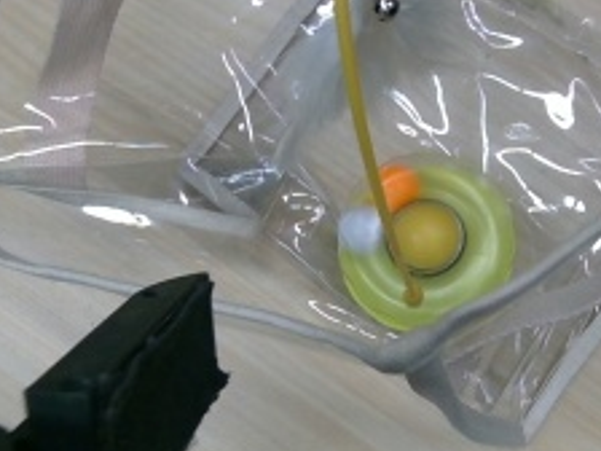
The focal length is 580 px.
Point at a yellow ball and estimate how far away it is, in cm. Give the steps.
Location: (427, 234)
Edges: (426, 199), (433, 273)
Size in pixels = √((433 - 426)² + (273 - 199)²) = 74 px
Actual size ≈ 3.9 cm
Depth = focal length × actual size / size in pixels = 580 × 3.9 / 74 = 30.6 cm
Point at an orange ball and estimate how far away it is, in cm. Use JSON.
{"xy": [398, 186], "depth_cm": 30.6}
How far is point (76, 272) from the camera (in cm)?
32.3
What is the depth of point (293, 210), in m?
0.329
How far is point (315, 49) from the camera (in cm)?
33.3
